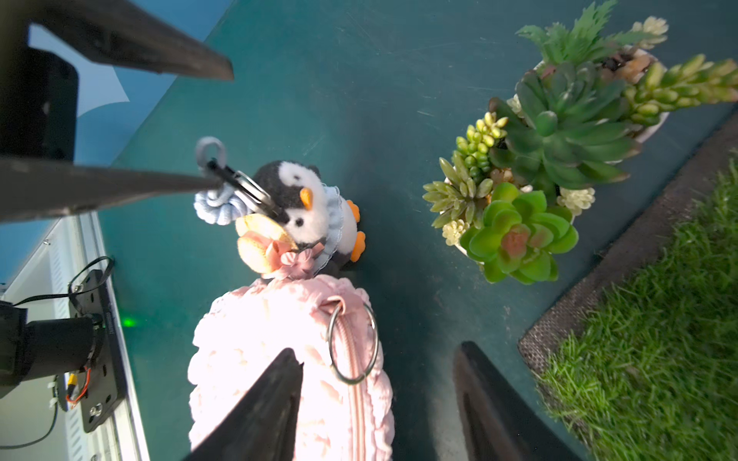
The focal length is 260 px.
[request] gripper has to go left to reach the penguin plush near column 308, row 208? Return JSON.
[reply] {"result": true}
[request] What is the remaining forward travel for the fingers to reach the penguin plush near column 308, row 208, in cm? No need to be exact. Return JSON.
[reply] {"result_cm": 9}
